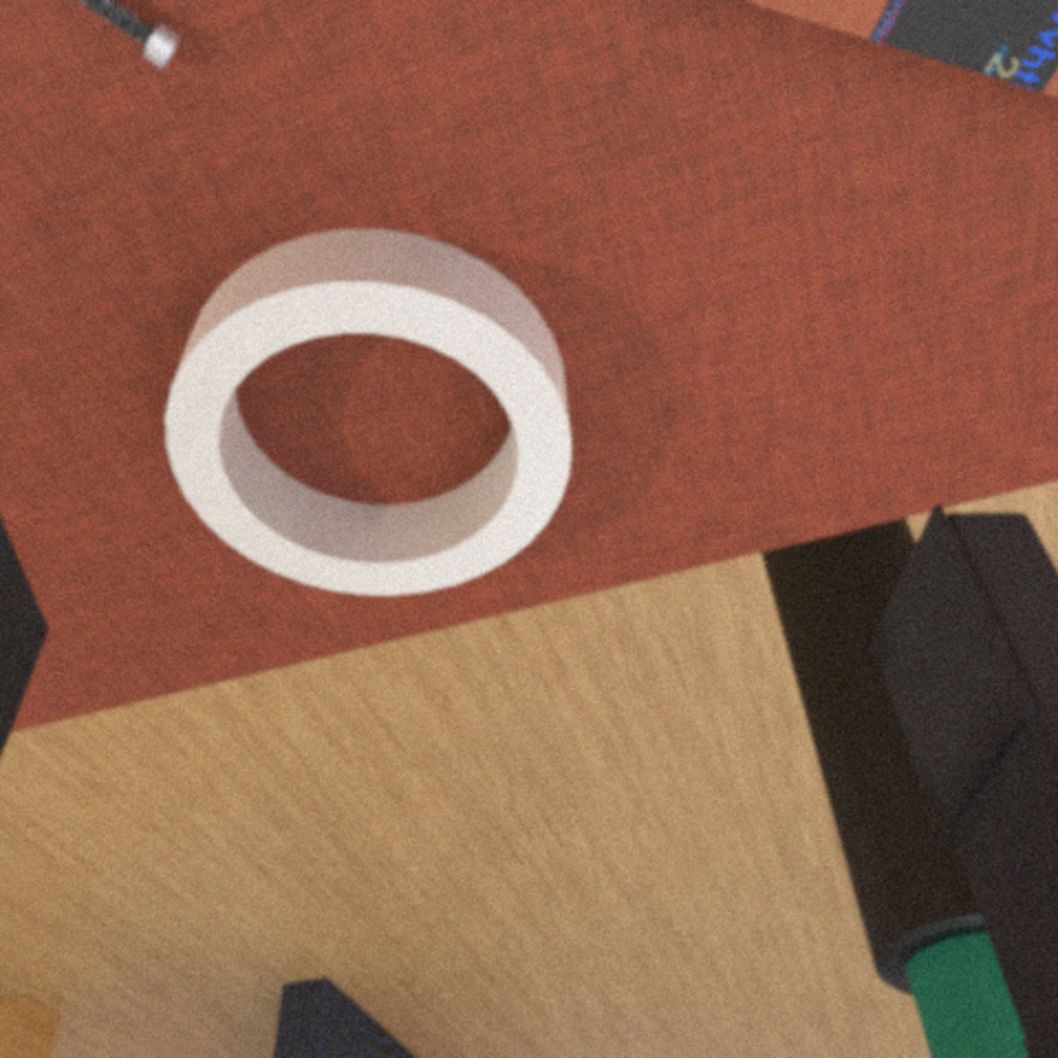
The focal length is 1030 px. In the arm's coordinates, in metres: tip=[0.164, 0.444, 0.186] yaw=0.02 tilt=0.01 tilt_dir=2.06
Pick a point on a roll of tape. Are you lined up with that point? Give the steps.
Roll of tape: pixel (382, 300)
Going straight down, the gripper lands at: (468, 98)
Offset right in the image ≈ -0.019 m
Offset up in the image ≈ -0.036 m
Image right, in the arm's axes = (cos(yaw), sin(yaw)) = (cos(0.02), sin(0.02)) = (1.000, 0.020)
Image up, in the arm's axes = (-sin(yaw), cos(yaw)) = (-0.020, 1.000)
Move = offset right · image right + offset up · image up = -0.019 · (1.000, 0.020) + (-0.036) · (-0.020, 1.000) = (-0.018, -0.036) m
New position = tip + move = (0.164, 0.444) + (-0.018, -0.036) = (0.146, 0.408) m
Length of the move = √((-0.018)² + (-0.036)²) = 0.040 m
Lined up (within 0.02 m)? 0.040 ≥ 0.02, so no
